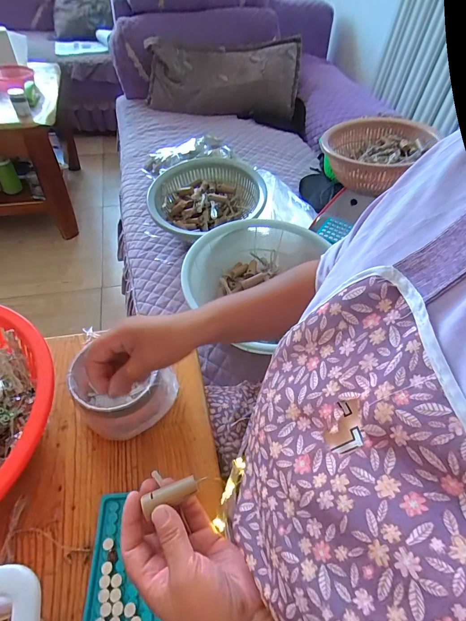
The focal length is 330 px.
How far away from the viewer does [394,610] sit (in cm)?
16.0

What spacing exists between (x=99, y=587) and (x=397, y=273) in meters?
0.425

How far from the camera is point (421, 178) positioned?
0.813 feet

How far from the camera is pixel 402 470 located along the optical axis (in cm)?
18.2

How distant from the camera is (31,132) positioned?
3.855ft

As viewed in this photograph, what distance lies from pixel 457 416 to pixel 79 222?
1740 mm

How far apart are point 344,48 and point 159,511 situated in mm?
1756

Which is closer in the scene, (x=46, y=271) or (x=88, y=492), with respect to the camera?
(x=88, y=492)

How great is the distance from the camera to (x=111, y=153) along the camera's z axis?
2042mm

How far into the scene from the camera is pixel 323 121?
126.8cm

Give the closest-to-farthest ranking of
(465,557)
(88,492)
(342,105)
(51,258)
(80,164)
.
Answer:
(465,557) < (88,492) < (342,105) < (51,258) < (80,164)

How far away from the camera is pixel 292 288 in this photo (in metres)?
0.419

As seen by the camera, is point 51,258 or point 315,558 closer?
point 315,558

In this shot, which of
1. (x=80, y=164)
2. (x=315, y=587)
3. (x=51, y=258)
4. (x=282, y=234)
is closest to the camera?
(x=315, y=587)

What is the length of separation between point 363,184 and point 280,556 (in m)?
0.801

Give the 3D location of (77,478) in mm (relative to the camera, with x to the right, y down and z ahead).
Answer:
(-200, 216, 430)

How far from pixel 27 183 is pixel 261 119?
996mm

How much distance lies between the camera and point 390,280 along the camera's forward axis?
0.725ft

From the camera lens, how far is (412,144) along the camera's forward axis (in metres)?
0.797

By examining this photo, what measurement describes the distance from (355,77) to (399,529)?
1627 millimetres

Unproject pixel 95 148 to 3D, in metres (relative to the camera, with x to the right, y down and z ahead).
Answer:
(-0.834, -0.986, 2.024)

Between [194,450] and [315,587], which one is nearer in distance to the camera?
[315,587]

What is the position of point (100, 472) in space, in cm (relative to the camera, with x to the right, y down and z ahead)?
(-17.3, 21.3, 43.7)
